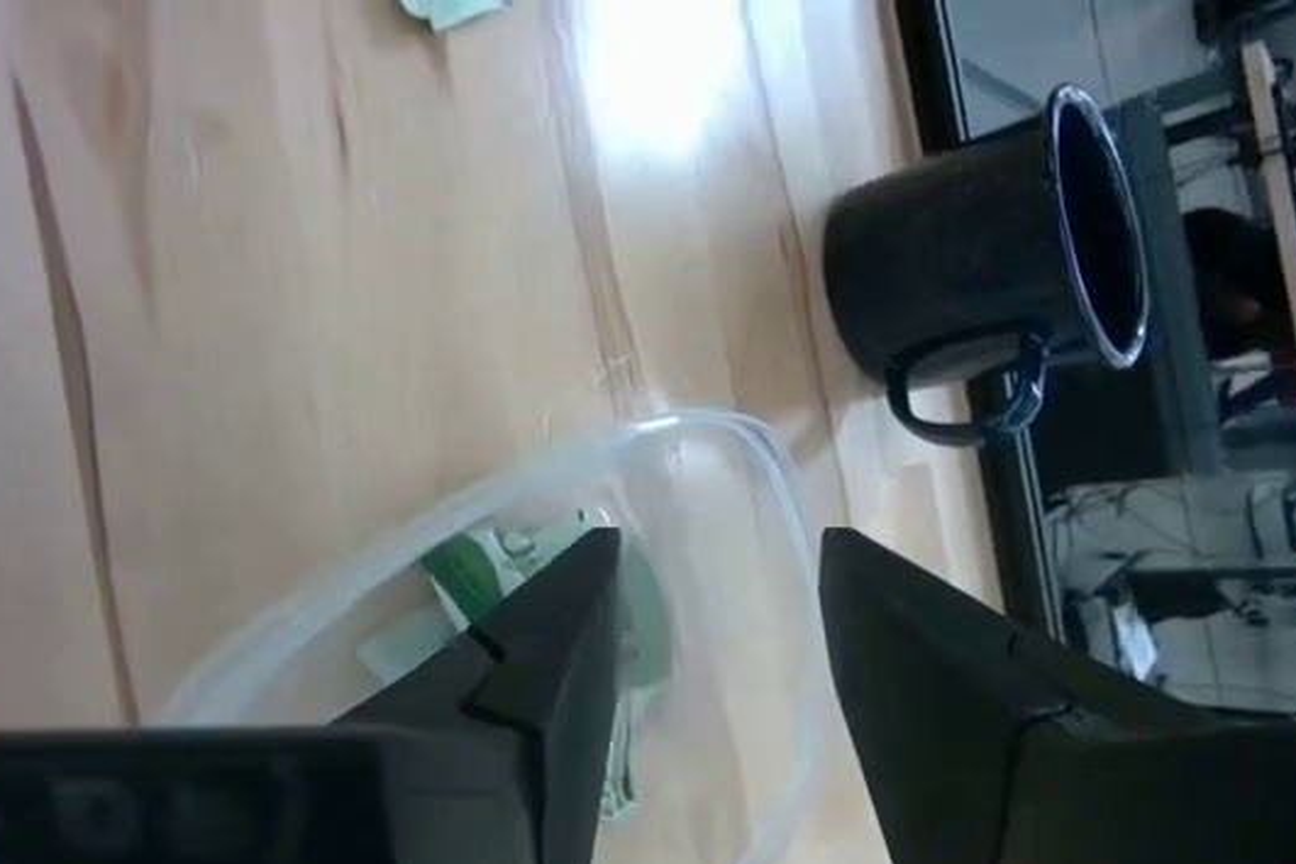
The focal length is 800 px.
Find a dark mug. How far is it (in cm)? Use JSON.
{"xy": [987, 252], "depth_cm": 26.4}
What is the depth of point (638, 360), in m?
0.226
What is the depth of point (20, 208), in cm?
12.7
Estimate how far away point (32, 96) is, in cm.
13.0
